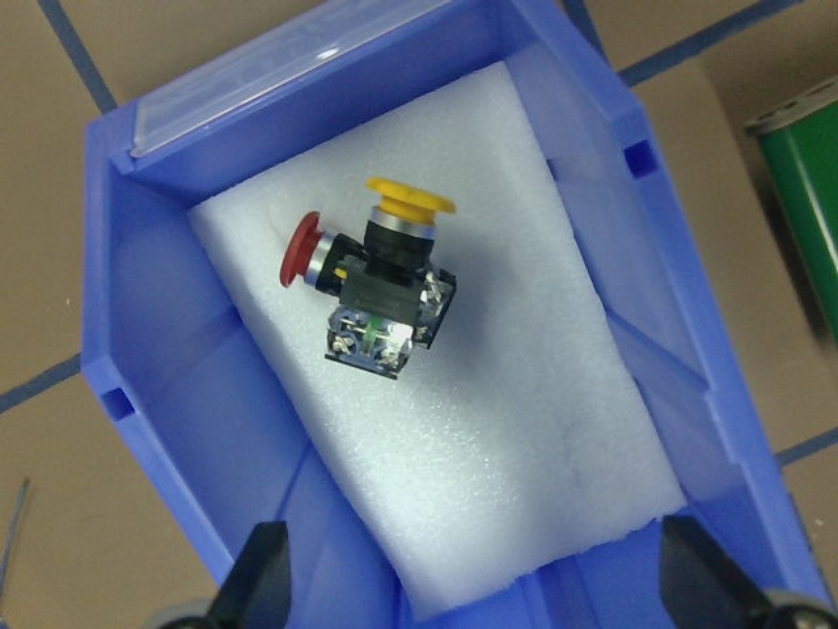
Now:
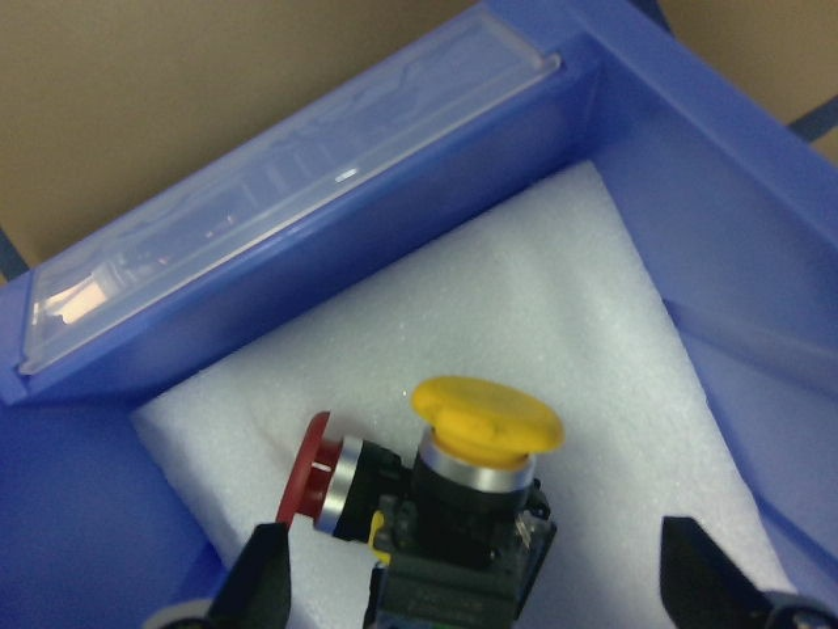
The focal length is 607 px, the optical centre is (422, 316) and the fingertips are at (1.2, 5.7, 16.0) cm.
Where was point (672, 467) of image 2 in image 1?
[547, 280]
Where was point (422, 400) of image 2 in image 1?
[369, 183]
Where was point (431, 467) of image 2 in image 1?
[374, 222]
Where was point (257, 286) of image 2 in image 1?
[275, 119]
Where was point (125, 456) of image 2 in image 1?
[184, 239]
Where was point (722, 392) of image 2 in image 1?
[584, 229]
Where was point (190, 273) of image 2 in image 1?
[236, 102]
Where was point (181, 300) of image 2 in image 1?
[231, 118]
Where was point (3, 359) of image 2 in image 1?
[117, 148]
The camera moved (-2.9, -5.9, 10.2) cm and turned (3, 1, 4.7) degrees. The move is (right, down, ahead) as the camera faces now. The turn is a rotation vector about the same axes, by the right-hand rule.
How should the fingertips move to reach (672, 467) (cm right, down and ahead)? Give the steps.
Match in image 1: (547, 280)
Lens distortion: small
Without the rotation = (547, 280) rotated by (-3, -1, -4.7) degrees = (534, 302)
Parallax in y = 302 − 467 = -165 px
Pixels from centre = 302 − 316 = -14 px
Depth = (focal length × move down − pixels from centre × move ahead) / parallax = (607 × (-5.9) − (-14) × 10.2) / (-165) = (-3581.3 − (-142.8)) / (-165) = -3438.5 / (-165) = 20.8 cm
Right of the camera = (x − centre x) × depth / focal length = (672 − 422) × 20.8 / 607 = 8.6 cm
Down from the camera = (y − centre y) × depth / focal length = (467 − 316) × 20.8 / 607 = 5.2 cm
From the fingertips = (right, down, depth) − fingertips = (8.6, 5.2, 20.8) − (1.2, 5.7, 16.0) = (7.4, -0.5, 4.8) cm
Between the fingers? no
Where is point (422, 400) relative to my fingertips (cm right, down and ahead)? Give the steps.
Match in image 1: (369, 183)
Lens distortion: small
Without the rotation = (369, 183) rotated by (-3, -1, -4.7) degrees = (350, 221)
Parallax in y = 221 − 400 = -179 px
Pixels from centre = 221 − 316 = -95 px
Depth = (focal length × move down − pixels from centre × move ahead) / parallax = (607 × (-5.9) − (-95) × 10.2) / (-179) = (-3581.3 − (-969)) / (-179) = -2612.3 / (-179) = 14.6 cm
Right of the camera = (x − centre x) × depth / focal length = (422 − 422) × 14.6 / 607 = 0.0 cm
Down from the camera = (y − centre y) × depth / focal length = (400 − 316) × 14.6 / 607 = 2.0 cm
From the fingertips = (right, down, depth) − fingertips = (0.0, 2.0, 14.6) − (1.2, 5.7, 16.0) = (-1.2, -3.7, -1.4) cm
Between the fingers? no
